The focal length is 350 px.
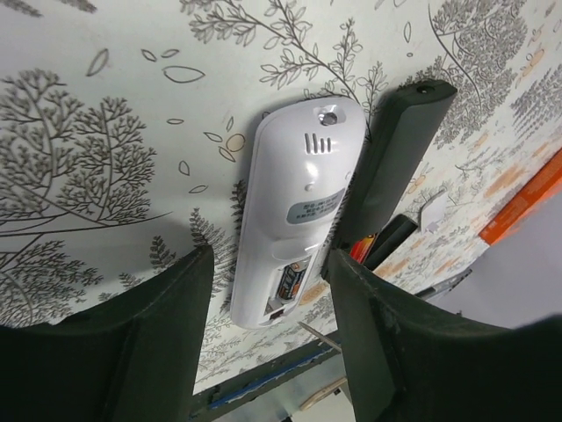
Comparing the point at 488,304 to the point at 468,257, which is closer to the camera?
the point at 468,257

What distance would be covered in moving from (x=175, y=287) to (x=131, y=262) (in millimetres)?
43

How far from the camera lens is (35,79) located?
0.239 feet

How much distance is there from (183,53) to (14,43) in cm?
3.5

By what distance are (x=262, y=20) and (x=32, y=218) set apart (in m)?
0.083

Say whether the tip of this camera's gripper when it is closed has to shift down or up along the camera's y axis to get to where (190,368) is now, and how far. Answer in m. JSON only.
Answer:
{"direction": "down", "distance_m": 0.032}

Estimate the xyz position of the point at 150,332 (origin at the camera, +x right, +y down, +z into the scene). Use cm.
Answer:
(-2.7, 2.6, 7.5)

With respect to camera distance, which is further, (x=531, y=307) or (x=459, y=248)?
(x=531, y=307)

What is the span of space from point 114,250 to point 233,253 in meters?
0.059

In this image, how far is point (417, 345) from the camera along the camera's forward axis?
5.9cm

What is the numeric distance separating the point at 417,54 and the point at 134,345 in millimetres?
144

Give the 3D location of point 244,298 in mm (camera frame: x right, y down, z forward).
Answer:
(-15, 43, 178)

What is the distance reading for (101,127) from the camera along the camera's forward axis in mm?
88

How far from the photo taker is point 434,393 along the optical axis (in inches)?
2.27

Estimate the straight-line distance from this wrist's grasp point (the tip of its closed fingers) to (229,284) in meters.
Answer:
0.048

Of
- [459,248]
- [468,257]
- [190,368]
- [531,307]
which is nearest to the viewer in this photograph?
[190,368]

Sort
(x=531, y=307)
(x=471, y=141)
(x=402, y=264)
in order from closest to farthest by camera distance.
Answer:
(x=471, y=141), (x=402, y=264), (x=531, y=307)

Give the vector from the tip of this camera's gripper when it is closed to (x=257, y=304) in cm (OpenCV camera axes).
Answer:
(-0.7, 2.9, 3.2)

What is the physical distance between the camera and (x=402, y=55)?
13.4 cm

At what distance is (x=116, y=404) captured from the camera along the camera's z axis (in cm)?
6.5

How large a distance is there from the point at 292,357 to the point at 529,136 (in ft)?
1.091

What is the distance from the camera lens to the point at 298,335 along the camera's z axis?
1.122 feet

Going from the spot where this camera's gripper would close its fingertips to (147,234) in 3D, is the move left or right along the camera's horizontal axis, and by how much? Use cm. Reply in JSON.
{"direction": "left", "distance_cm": 4.4}

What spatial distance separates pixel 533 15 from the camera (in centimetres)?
16.7

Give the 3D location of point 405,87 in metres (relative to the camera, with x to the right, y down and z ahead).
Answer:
(0.057, -0.055, 0.148)

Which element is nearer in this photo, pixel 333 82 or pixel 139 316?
pixel 139 316

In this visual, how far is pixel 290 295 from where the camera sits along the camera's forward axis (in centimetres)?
19.0
